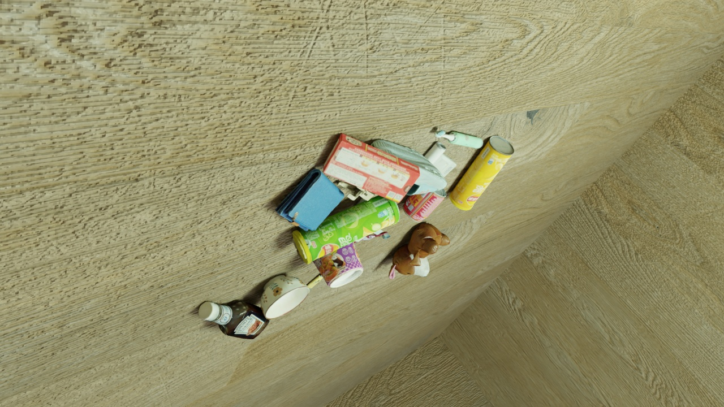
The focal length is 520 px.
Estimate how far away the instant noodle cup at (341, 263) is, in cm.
112.8
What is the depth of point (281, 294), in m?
1.124
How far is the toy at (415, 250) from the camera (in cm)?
151.1
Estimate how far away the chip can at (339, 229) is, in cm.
105.0
